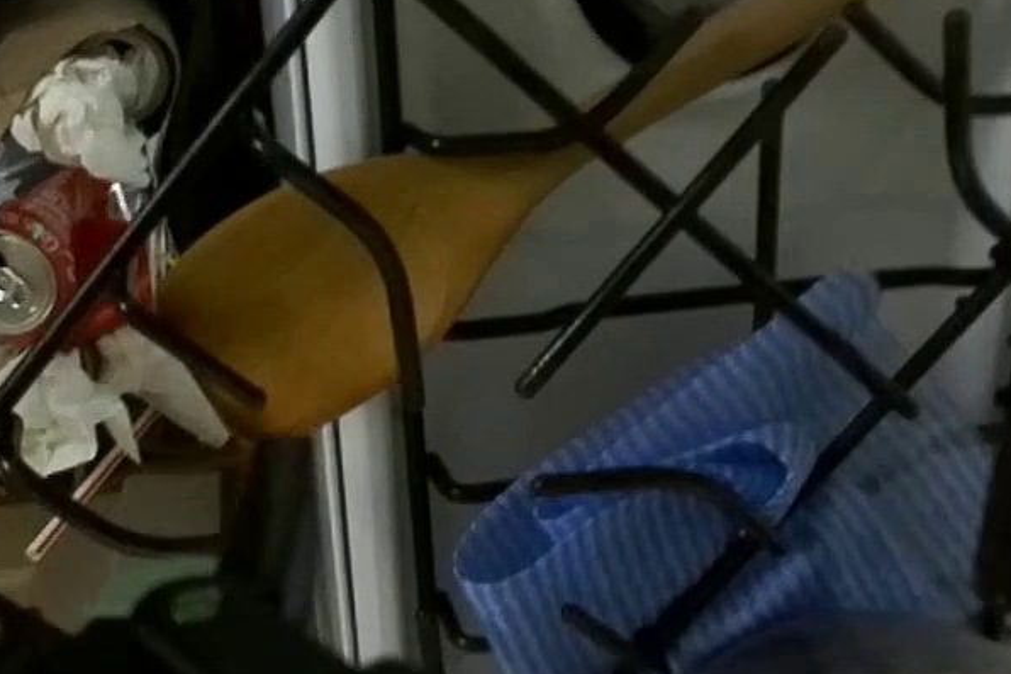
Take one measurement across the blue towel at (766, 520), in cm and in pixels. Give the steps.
True size ≈ 17.8 cm
Edges: (499, 659), (965, 417)
Apparent size = √((965 - 499)² + (659 - 417)²) = 525 px
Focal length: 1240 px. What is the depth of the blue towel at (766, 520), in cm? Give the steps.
Distance from the camera = focal length · true size / apparent size = 1240 · 17.8 / 525 = 42.0 cm
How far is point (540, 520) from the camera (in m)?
0.40
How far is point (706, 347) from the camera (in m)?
0.44
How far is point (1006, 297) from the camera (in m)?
0.45
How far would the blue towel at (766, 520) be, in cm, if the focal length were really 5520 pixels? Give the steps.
Distance from the camera = focal length · true size / apparent size = 5520 · 17.8 / 525 = 187.2 cm
